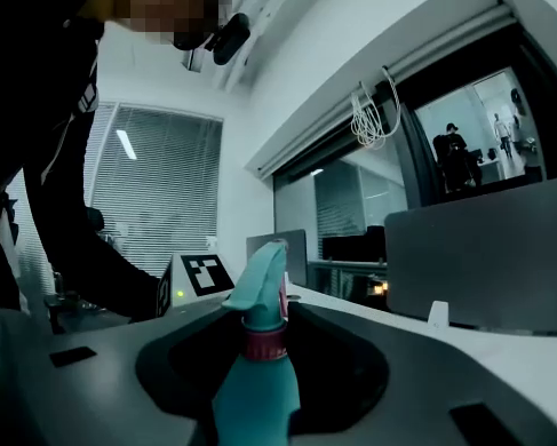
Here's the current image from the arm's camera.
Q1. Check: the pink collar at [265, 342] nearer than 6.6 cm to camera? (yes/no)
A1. No

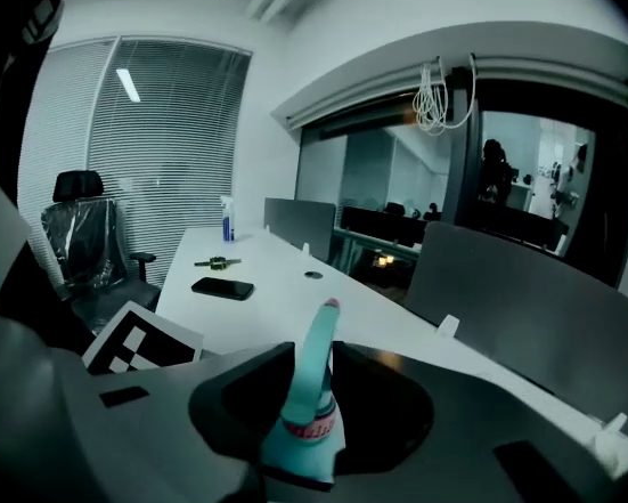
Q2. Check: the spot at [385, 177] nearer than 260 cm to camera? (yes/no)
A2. Yes

